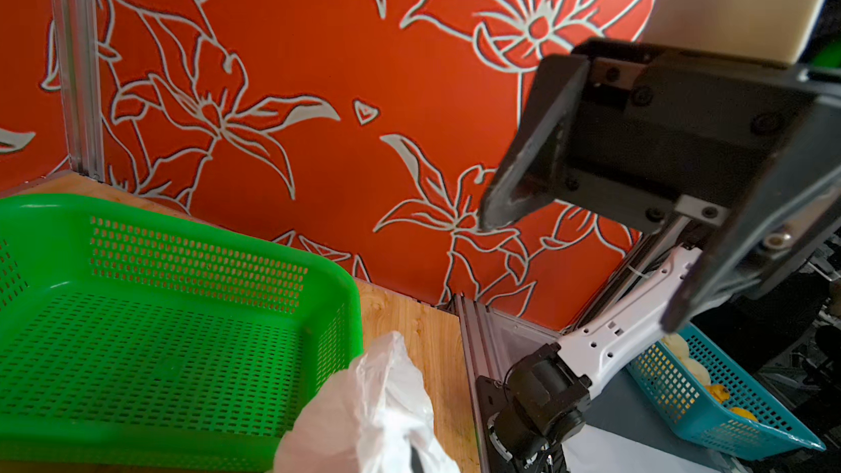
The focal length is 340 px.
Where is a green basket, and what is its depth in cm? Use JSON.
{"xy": [113, 332], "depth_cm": 37.4}
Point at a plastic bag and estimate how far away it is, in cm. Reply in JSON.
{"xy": [363, 423], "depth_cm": 8.8}
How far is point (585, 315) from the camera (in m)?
0.746
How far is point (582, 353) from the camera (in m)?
0.406
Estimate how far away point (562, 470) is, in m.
0.468
